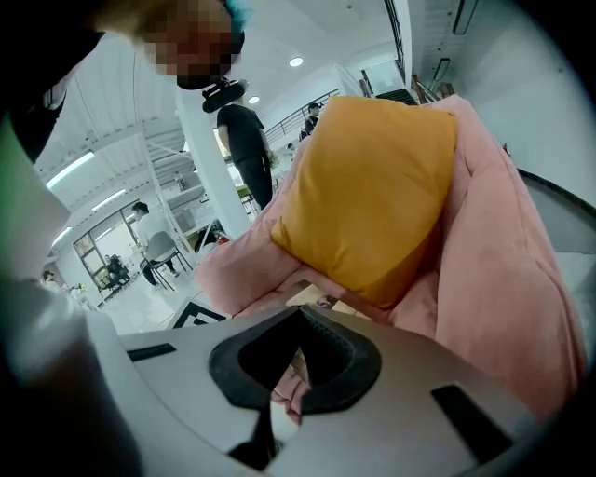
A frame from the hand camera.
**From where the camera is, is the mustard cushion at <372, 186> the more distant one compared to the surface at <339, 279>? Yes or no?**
no

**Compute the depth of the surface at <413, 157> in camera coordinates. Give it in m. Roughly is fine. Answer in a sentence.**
The distance from the camera to the surface at <413, 157> is 0.21 meters.

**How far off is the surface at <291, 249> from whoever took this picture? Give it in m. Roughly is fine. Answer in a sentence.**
Seen from the camera, the surface at <291, 249> lies at a depth of 0.36 meters.

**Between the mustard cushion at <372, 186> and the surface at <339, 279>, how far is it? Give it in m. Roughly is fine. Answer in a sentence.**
Measured in 3D, the distance from the surface at <339, 279> to the mustard cushion at <372, 186> is 0.22 meters.

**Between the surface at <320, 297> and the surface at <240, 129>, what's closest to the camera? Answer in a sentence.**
The nearer to the camera, of the surface at <320, 297> and the surface at <240, 129>, is the surface at <320, 297>.

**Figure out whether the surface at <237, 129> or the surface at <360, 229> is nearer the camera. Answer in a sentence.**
Between the surface at <360, 229> and the surface at <237, 129>, the one closer to the camera is the surface at <360, 229>.

